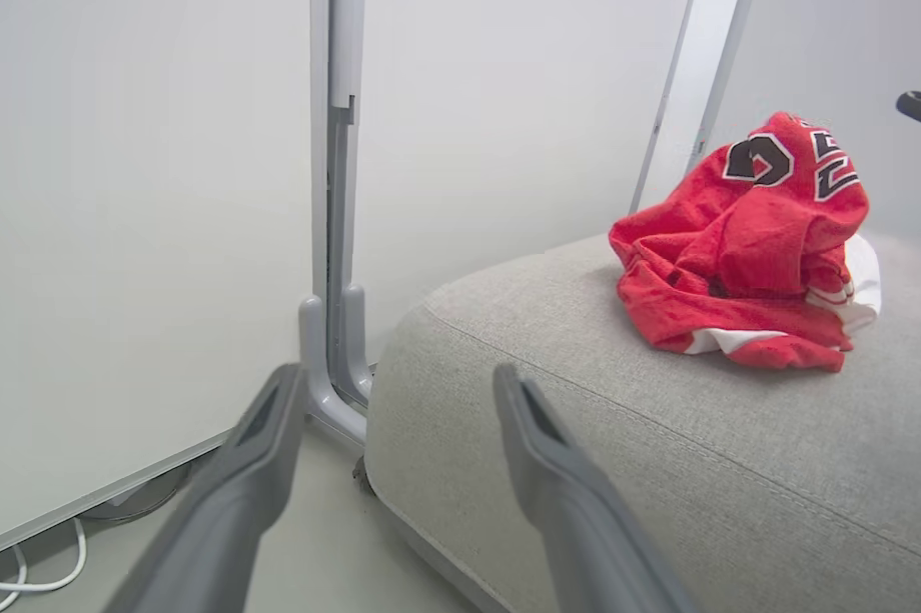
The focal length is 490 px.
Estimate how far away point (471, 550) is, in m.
0.450
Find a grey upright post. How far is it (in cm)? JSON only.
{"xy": [338, 199], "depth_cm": 68.1}
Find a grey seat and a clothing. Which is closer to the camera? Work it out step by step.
Grey seat: pixel (777, 459), depth ≈ 29.0 cm
Clothing: pixel (747, 249), depth ≈ 33.1 cm
Comparison: 29.0 < 33.1
Closer: grey seat
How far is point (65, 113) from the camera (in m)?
0.416
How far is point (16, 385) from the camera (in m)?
0.466
